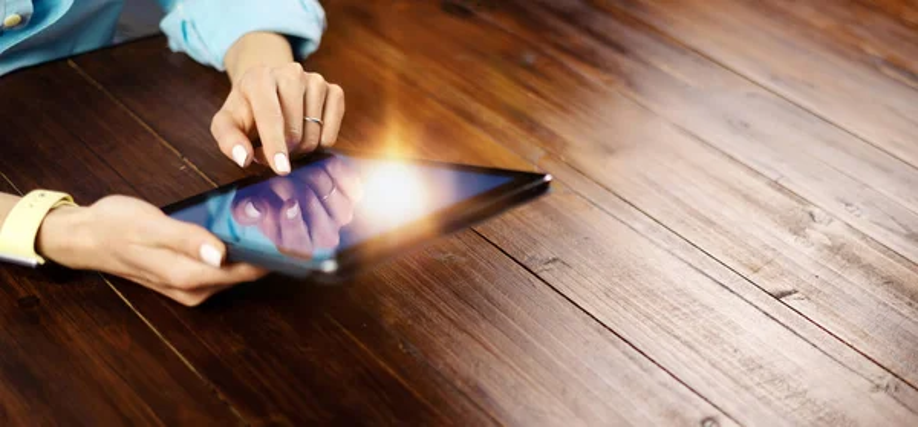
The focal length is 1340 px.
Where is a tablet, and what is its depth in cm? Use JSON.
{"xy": [351, 210], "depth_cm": 95.1}
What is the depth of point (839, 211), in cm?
109.6
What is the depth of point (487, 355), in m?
0.932
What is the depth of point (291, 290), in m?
0.976
